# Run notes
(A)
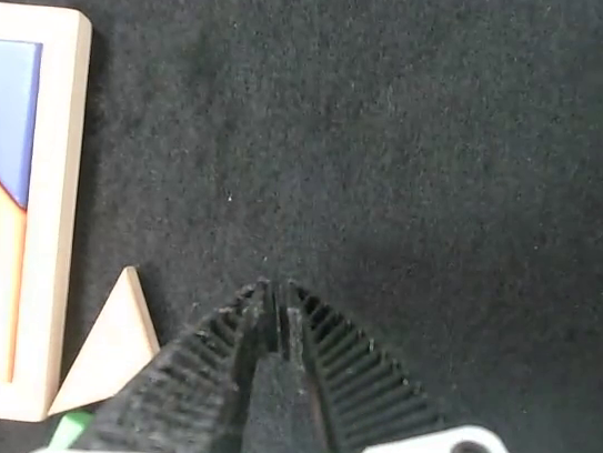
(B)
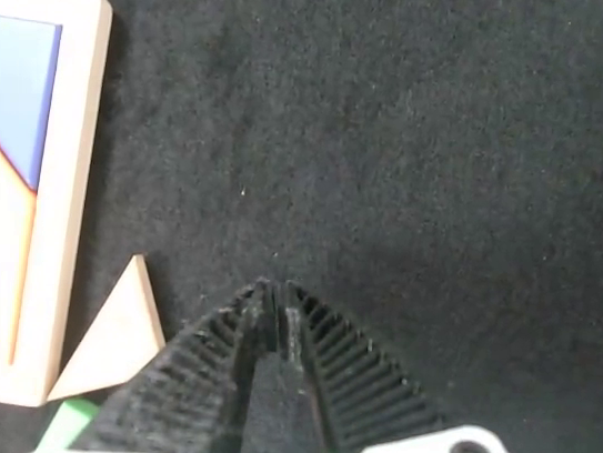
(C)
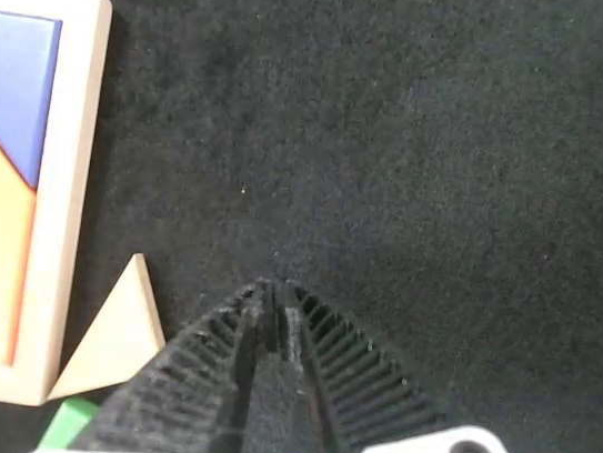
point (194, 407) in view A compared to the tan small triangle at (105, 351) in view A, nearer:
Point (194, 407) in view A
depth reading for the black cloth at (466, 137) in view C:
16.5cm
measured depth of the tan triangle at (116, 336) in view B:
16.0cm
